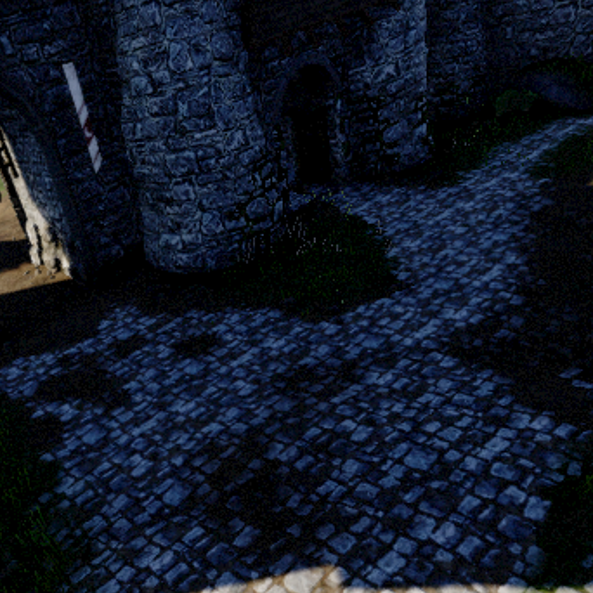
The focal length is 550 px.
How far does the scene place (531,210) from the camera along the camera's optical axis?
17.3 meters

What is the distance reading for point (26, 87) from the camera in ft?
50.3

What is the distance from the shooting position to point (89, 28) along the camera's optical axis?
16488 mm

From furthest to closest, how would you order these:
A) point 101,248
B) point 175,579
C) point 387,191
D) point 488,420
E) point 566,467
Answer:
point 387,191 → point 101,248 → point 488,420 → point 566,467 → point 175,579

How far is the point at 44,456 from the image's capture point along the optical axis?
9.99 meters

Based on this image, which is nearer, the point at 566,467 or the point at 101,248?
the point at 566,467

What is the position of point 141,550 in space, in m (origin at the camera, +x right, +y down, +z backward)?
(-2.32, 3.81, -7.58)

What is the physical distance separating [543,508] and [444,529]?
4.35 feet

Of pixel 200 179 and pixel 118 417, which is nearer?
pixel 118 417

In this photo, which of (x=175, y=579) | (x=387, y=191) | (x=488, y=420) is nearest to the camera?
(x=175, y=579)

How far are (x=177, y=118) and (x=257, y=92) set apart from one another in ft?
11.1

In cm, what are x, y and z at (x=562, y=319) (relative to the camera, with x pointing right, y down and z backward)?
(519, 62, -1230)

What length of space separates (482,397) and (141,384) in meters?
6.86

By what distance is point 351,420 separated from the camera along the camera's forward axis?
9.77m

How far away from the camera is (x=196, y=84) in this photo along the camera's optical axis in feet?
48.8

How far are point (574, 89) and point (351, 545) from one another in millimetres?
23726

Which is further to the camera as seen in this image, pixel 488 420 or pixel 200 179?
pixel 200 179

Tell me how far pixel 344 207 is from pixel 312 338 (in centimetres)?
795

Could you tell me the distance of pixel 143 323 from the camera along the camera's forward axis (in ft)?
47.0

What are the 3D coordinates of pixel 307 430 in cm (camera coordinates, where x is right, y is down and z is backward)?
(16, 239, -961)

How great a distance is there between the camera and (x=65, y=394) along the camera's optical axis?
38.8 feet

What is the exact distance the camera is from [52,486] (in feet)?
30.3

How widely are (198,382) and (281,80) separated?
10474 millimetres
